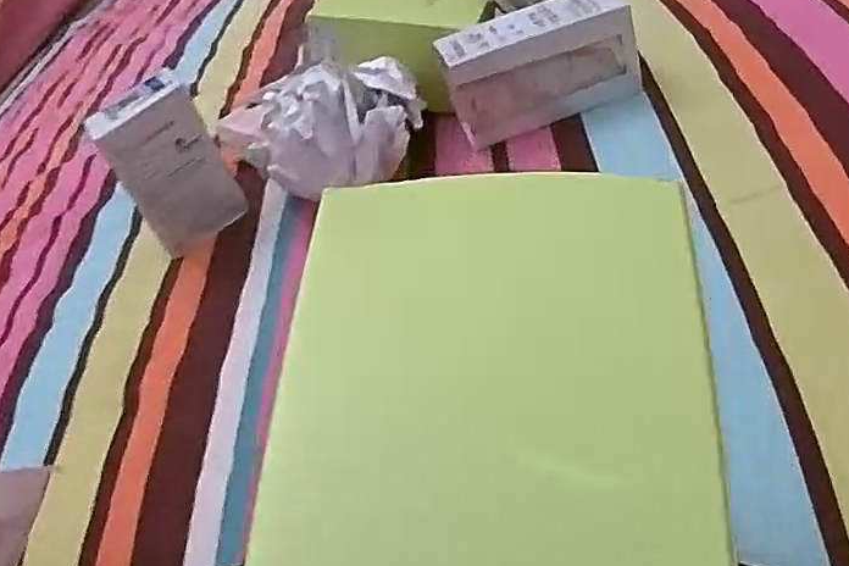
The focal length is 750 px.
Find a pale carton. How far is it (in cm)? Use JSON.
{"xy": [536, 67], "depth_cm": 30.4}
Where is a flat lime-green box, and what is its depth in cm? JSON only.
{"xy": [495, 466], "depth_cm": 8.5}
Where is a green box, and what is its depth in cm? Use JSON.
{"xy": [399, 12], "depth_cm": 32.6}
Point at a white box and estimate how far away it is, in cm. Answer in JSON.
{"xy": [165, 164], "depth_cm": 30.7}
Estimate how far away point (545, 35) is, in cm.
29.5
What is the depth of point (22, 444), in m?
0.273
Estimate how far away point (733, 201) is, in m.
0.265
